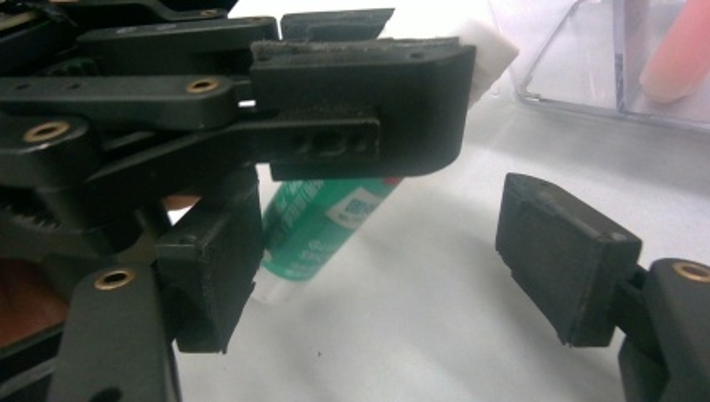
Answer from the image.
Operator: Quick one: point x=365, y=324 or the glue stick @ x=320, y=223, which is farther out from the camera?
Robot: Point x=365, y=324 is more distant.
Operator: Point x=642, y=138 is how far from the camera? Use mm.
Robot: Close to 121 millimetres.
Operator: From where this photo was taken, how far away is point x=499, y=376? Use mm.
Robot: Its depth is about 111 millimetres.
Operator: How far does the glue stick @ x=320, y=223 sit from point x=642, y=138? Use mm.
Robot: About 113 millimetres.
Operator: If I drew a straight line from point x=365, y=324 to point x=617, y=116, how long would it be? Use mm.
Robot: 120 millimetres
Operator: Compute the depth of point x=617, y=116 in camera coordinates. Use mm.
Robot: It's 129 millimetres away.
